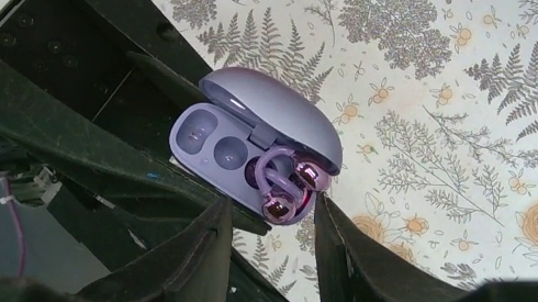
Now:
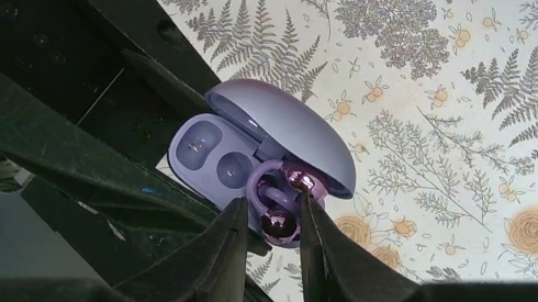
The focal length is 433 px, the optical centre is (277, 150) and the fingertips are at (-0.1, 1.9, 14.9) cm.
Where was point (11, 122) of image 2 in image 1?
[29, 117]
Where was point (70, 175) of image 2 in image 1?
[83, 163]
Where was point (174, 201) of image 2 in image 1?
[176, 184]
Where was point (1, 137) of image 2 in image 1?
[21, 130]
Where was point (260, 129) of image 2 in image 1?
[250, 111]
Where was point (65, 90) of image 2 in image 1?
[79, 93]
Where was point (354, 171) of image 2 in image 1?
[339, 148]
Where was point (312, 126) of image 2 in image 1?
[300, 108]
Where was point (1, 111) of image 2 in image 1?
[20, 107]
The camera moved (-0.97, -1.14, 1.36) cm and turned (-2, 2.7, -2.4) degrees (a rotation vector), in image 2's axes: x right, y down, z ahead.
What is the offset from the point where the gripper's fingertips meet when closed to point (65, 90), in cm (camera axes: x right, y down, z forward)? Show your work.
Match in image 1: (79, 93)
Lens distortion: small
Without the rotation = (79, 93) rotated by (2, -2.7, 2.4) degrees = (56, 67)
Disparity in y = 67 - 90 = -23 px
Pixels from centre = 67 - 150 = -83 px
Depth = (focal length * move down - pixels from centre * move ahead) / disparity = (433 * (-1.14) - (-83) * 1.36) / (-23) = (-493.62 - (-112.88)) / (-23) = -380.74 / (-23) = 16.6 cm
Right of the camera = (x - centre x) * depth / focal length = (65 - 277) * 16.6 / 433 = -8.1 cm
Down from the camera = (y - centre y) * depth / focal length = (90 - 150) * 16.6 / 433 = -2.3 cm
From the fingertips = (right, down, depth) - fingertips = (-8.1, -2.3, 16.6) - (-0.1, 1.9, 14.9) = (-8.0, -4.2, 1.7) cm
If I closed now, would that point be between the fingertips? no
